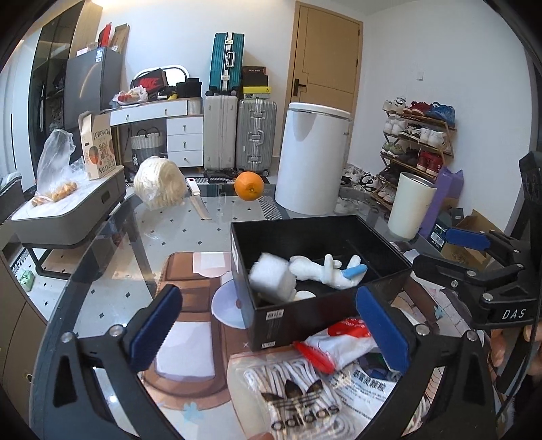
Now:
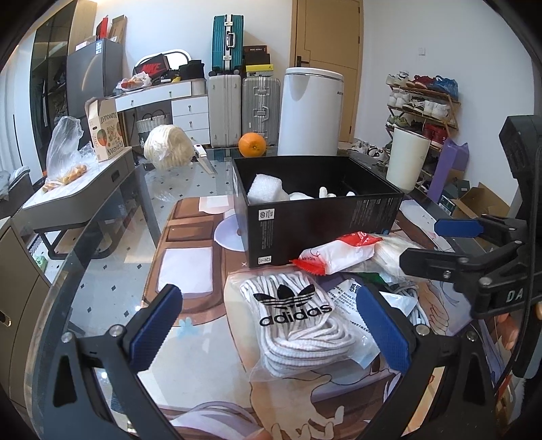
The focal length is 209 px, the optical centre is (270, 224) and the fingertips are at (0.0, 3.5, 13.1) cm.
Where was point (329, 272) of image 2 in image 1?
[337, 368]
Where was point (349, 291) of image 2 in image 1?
[353, 376]
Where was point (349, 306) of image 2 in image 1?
[352, 391]
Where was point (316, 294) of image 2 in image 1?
[323, 392]
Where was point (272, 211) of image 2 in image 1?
[281, 311]
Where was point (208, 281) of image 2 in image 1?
[209, 364]
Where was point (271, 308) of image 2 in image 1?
[281, 410]
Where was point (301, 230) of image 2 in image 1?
[308, 320]
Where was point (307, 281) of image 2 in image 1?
[314, 374]
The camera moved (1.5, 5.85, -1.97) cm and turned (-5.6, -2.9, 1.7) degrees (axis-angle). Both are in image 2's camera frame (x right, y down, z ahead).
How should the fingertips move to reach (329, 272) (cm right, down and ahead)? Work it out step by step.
Same point in image 1: (337, 368)
Lens distortion: too large to triangulate
Depth: about 15.1 cm
Right of the camera: about 4.5 cm
Down from the camera: about 3.7 cm
From the fingertips = (right, down, depth) - fingertips = (4.5, 3.7, 15.1) - (0.0, 3.5, 13.1) = (4.5, 0.2, 2.0) cm
Between the fingers? no
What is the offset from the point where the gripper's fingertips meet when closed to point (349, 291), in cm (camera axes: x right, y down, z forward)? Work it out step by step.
Same point in image 1: (353, 376)
Lens distortion: too large to triangulate
Depth: about 15.8 cm
Right of the camera: about 6.6 cm
Down from the camera: about 5.6 cm
From the fingertips = (right, down, depth) - fingertips = (6.6, 5.6, 15.8) - (0.0, 3.5, 13.1) = (6.6, 2.1, 2.7) cm
Between the fingers? no
